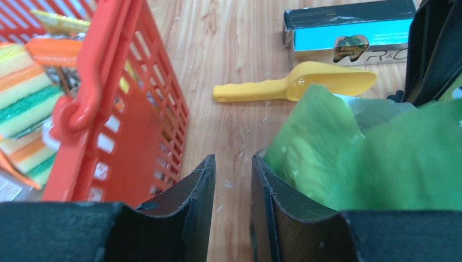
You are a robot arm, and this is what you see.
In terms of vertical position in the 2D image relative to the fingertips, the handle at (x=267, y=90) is further up.
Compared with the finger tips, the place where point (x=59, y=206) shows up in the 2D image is lower.
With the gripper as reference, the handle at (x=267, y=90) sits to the right.
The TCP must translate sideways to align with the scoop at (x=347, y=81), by 15.3 centimeters to the right.
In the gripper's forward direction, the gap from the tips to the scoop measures 17.5 centimeters.
